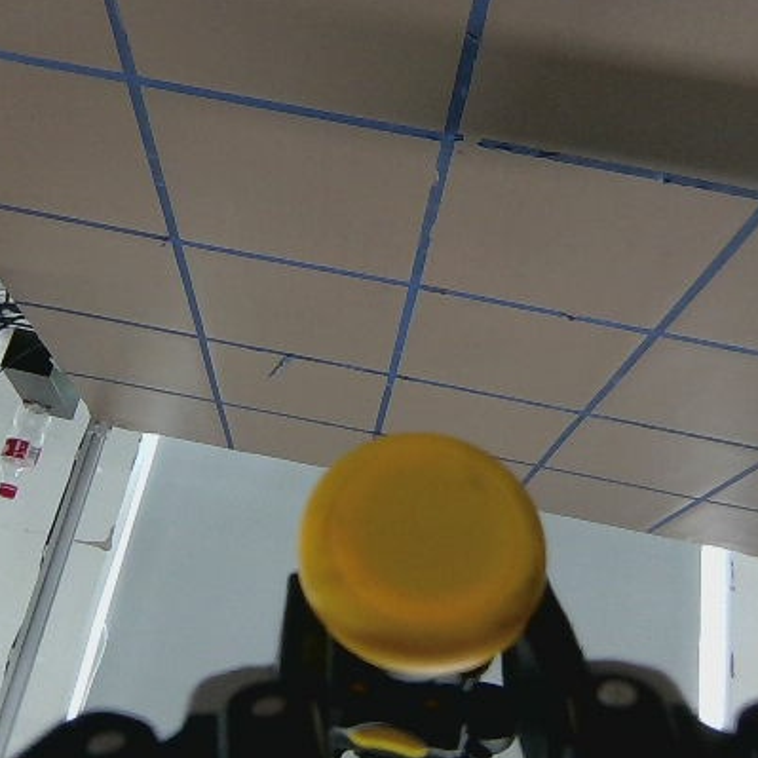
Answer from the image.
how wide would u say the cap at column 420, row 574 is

Somewhere near 3.8 centimetres.

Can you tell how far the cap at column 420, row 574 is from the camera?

About 13.4 centimetres.

